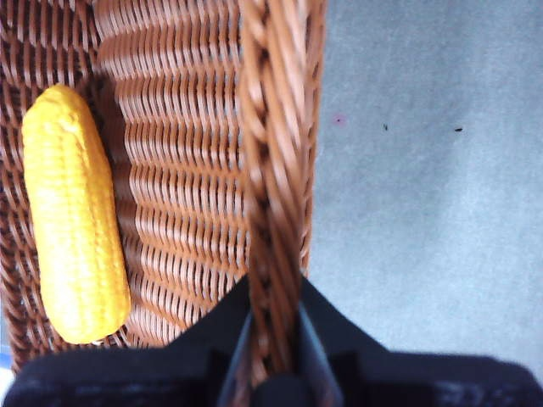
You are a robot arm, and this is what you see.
Prompt: Reading the photo left to right like a line of English text, do you come to the brown wicker basket seen at (159, 69) before or after the photo's centre?
Response: before

Prompt: Measured horizontally, which side edge of the photo is a shorter distance from the brown wicker basket seen at (159, 69): right or left?
Response: left

